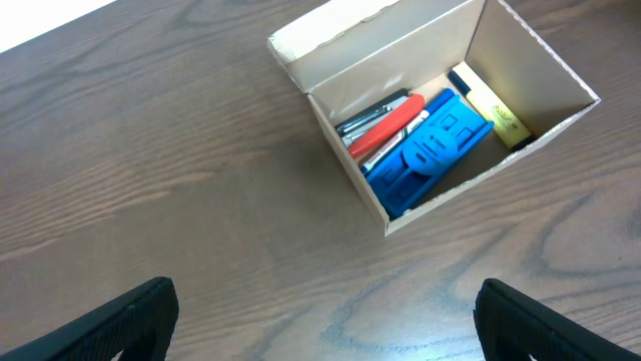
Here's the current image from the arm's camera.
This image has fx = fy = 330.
The horizontal direction the box located at (x=366, y=48) must move in the image to reach the yellow highlighter located at (x=493, y=109) is right.
In the image, the sideways direction away from the marker located at (x=446, y=95) for the gripper is left.
best vertical move in the frame to get away from the box located at (x=366, y=48): down
